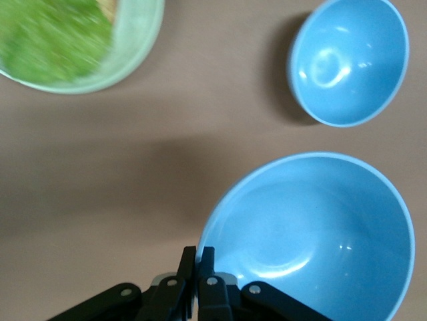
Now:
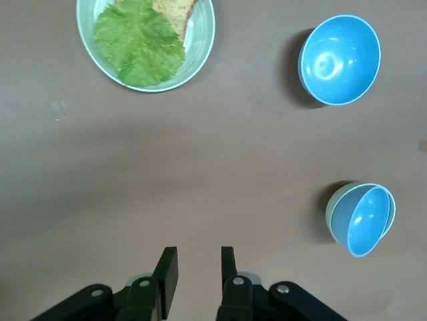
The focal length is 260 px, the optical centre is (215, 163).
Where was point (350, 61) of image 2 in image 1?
[363, 64]
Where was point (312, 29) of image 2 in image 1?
[311, 11]
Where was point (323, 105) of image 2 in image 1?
[320, 123]
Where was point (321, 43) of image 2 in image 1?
[324, 34]
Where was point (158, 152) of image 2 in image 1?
[81, 178]
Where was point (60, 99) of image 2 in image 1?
out of view
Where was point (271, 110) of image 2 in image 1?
[247, 125]
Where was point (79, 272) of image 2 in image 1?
out of view
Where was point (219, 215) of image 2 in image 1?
[171, 261]
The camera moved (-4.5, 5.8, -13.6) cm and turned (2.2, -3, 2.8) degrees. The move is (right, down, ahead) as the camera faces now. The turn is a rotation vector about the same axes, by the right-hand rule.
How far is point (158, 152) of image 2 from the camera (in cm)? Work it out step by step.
In image 1: (81, 178)
Lens distortion: small
With the camera's turn undone = (81, 178) rotated by (-2.2, 3, -2.8) degrees = (98, 194)
Shift in x = 98 - 158 = -60 px
Pixels from centre = 98 - 215 = -117 px
Depth = (focal length * move right - pixels from centre * move ahead) / shift = (260 * (-4.5) - (-117) * (-13.6)) / (-60) = (-1170 - 1591.2) / (-60) = -2761.2 / (-60) = 46.0 cm
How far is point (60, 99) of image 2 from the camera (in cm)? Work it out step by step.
In image 1: out of view, so can't triangulate
Estimated depth ≈ 41.5 cm
